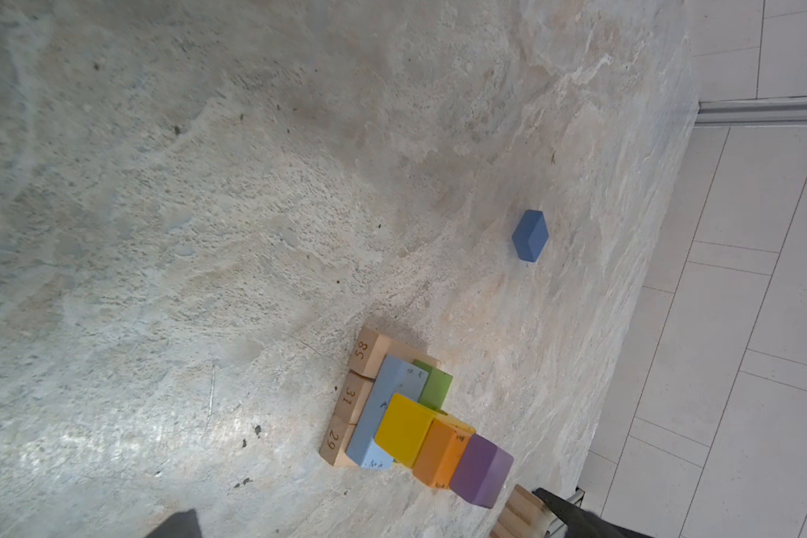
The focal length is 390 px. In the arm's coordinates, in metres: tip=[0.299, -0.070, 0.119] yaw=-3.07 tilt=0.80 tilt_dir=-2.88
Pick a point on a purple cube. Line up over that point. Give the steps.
Purple cube: pixel (487, 463)
Going straight down, the gripper lands at: (192, 372)
Error right in the picture ≈ 0.101 m
Error up in the picture ≈ -0.054 m
Picture right, in the arm's axes = (cos(yaw), sin(yaw)) = (cos(-3.07), sin(-3.07)) = (-0.997, -0.072)
Picture up, in the arm's axes = (-sin(yaw), cos(yaw)) = (0.072, -0.997)
Move = error right × picture right + error up × picture up = 0.101 × (-0.997, -0.072) + (-0.054) × (0.072, -0.997) = (-0.105, 0.047) m
Goal = tip + move = (0.299, -0.070) + (-0.105, 0.047) = (0.194, -0.023) m
Length of the move = √((-0.105)² + 0.047²) = 0.115 m
Lined up before moving (within 0.02 m)? 0.115 ≥ 0.02, so no
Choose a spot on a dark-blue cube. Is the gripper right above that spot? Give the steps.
Dark-blue cube: pixel (530, 235)
Going straight down, the gripper lands at: (192, 372)
Error right in the picture ≈ 0.272 m
Error up in the picture ≈ 0.024 m
Picture right, in the arm's axes = (cos(yaw), sin(yaw)) = (cos(-3.07), sin(-3.07)) = (-0.997, -0.072)
Picture up, in the arm's axes = (-sin(yaw), cos(yaw)) = (0.072, -0.997)
Move = error right × picture right + error up × picture up = 0.272 × (-0.997, -0.072) + 0.024 × (0.072, -0.997) = (-0.269, -0.044) m
Goal = tip + move = (0.299, -0.070) + (-0.269, -0.044) = (0.030, -0.114) m
Length of the move = √((-0.269)² + (-0.044)²) = 0.273 m
Lined up (within 0.02 m)? 0.273 ≥ 0.02, so no
